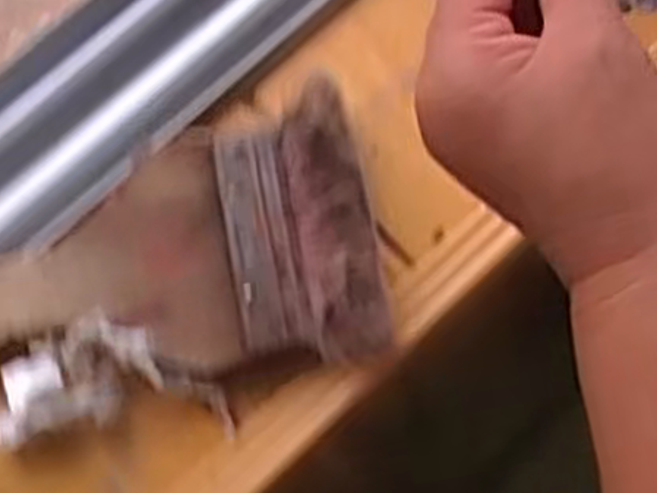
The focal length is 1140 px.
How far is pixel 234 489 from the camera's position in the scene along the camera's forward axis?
43.8 cm

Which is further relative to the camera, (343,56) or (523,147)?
(343,56)

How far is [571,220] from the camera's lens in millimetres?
322

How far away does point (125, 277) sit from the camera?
442 mm

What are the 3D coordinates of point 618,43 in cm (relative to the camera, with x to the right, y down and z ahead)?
(8.2, -5.8, 32.0)

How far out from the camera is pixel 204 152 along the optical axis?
1.486 feet

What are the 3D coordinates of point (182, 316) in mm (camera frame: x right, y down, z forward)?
(-55, 26, 437)

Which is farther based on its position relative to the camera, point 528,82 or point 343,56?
point 343,56

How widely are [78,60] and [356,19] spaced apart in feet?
0.391

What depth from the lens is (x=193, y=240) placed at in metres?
0.445

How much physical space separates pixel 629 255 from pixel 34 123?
10.84 inches

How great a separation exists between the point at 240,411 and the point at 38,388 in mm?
75

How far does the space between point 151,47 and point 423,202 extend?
13.9cm

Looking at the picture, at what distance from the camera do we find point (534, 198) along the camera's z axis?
32.6 centimetres

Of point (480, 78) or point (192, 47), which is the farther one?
point (192, 47)

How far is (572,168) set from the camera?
0.317 metres

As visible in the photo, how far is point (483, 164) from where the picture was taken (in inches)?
13.03

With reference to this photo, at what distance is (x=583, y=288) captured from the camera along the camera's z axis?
325 millimetres

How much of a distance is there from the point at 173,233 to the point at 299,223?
4.9 cm

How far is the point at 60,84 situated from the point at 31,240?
6.8cm

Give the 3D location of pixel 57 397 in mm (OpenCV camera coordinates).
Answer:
(-100, 56, 433)
